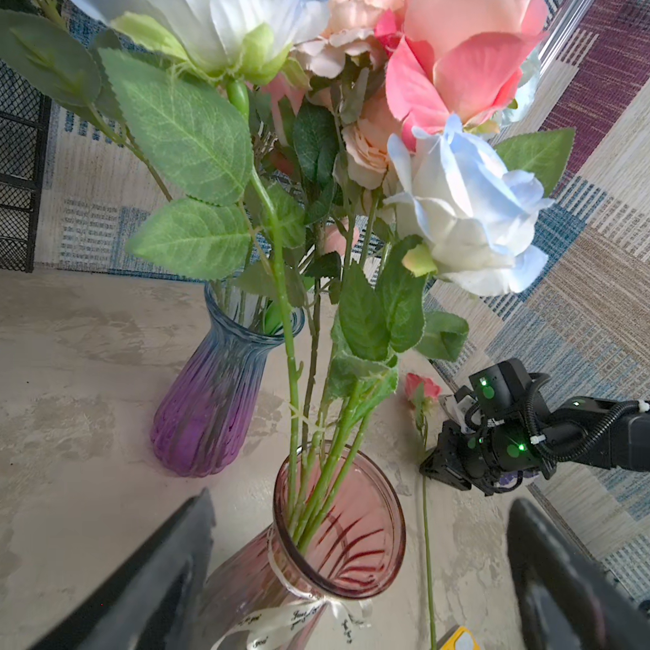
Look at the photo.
[request] wrist camera vertical offset from the gripper axis to the pinkish vase at (x=349, y=563)
Roughly is fine.
[reply] Should be 19cm down.
[request] Please say whether the purple vase at (x=202, y=417) lies to the right of the robot's hand.
[reply] no
[request] From the tips of the fingers, how far forward along the approach axis is the pinkish vase at (x=349, y=563)? Roughly is fine.
[reply] Roughly 10cm ahead of the tips.
[request] Would the gripper still be short of the purple vase at (x=202, y=417) after advancing 11cm in the direction it points?
[reply] yes
